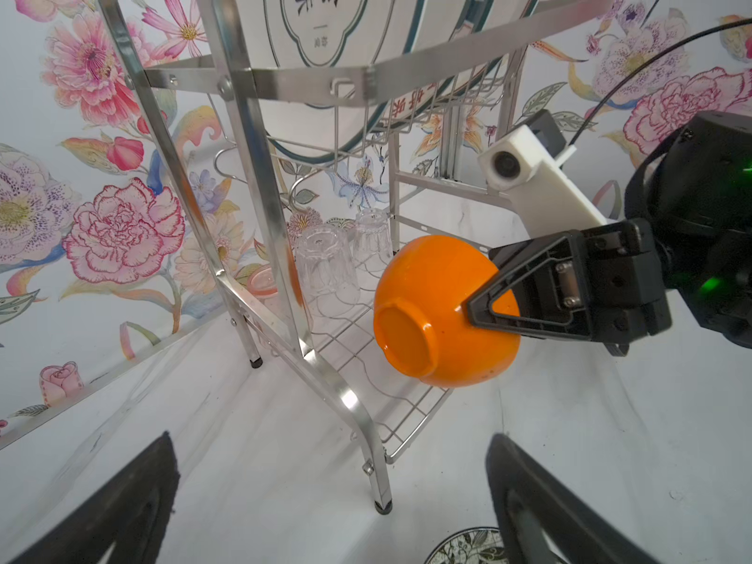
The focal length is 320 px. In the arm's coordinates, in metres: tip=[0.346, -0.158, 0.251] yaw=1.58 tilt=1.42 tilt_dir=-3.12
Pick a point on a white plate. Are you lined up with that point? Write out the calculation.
White plate: pixel (297, 32)
Where the gripper would land if it went straight down: below the picture
Error right in the picture ≈ -0.008 m
Error up in the picture ≈ 0.239 m
Picture right, in the arm's axes = (cos(yaw), sin(yaw)) = (cos(1.58), sin(1.58)) = (-0.009, 1.000)
Picture up, in the arm's axes = (-sin(yaw), cos(yaw)) = (-1.000, -0.009)
Move = error right * picture right + error up * picture up = -0.008 * (-0.009, 1.000) + 0.239 * (-1.000, -0.009) = (-0.239, -0.010) m
New position = tip + move = (0.346, -0.158) + (-0.239, -0.010) = (0.107, -0.168) m
Length of the move = sqrt((-0.239)^2 + (-0.010)^2) = 0.239 m
Lined up (within 0.02 m)? 0.239 >= 0.02, so no
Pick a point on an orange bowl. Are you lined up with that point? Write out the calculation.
Orange bowl: pixel (435, 347)
Where the gripper would land if it went straight down: below the picture
Error right in the picture ≈ 0.062 m
Error up in the picture ≈ 0.096 m
Picture right, in the arm's axes = (cos(yaw), sin(yaw)) = (cos(1.58), sin(1.58)) = (-0.009, 1.000)
Picture up, in the arm's axes = (-sin(yaw), cos(yaw)) = (-1.000, -0.009)
Move = error right * picture right + error up * picture up = 0.062 * (-0.009, 1.000) + 0.096 * (-1.000, -0.009) = (-0.097, 0.061) m
New position = tip + move = (0.346, -0.158) + (-0.097, 0.061) = (0.249, -0.097) m
Length of the move = sqrt((-0.097)^2 + 0.061^2) = 0.115 m
Lined up (within 0.02 m)? 0.115 >= 0.02, so no
